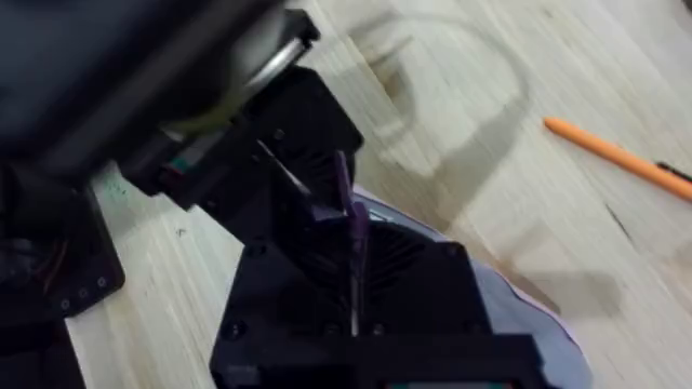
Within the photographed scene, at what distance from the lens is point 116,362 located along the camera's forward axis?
1.149 ft

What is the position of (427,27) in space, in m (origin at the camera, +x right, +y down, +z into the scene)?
(0.067, -0.142, 0.347)

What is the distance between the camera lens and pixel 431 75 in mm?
339

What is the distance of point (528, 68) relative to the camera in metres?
0.323

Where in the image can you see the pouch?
(519,308)

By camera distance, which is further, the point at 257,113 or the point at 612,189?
the point at 612,189

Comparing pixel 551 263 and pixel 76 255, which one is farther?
pixel 76 255

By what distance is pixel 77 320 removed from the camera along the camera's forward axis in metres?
0.365

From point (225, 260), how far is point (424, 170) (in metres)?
0.189

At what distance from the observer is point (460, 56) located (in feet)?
1.104

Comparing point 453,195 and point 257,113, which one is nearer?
point 257,113

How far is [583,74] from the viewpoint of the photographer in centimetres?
31.4

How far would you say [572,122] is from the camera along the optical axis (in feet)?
1.013

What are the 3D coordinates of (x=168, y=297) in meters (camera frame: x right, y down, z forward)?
(-0.162, 0.097, 0.351)

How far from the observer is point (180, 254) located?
14.03 inches

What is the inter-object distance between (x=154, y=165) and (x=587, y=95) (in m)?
0.311

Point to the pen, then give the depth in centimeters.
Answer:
(616,157), 29.3 centimeters

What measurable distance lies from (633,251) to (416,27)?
0.246m

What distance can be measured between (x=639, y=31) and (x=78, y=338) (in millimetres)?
546
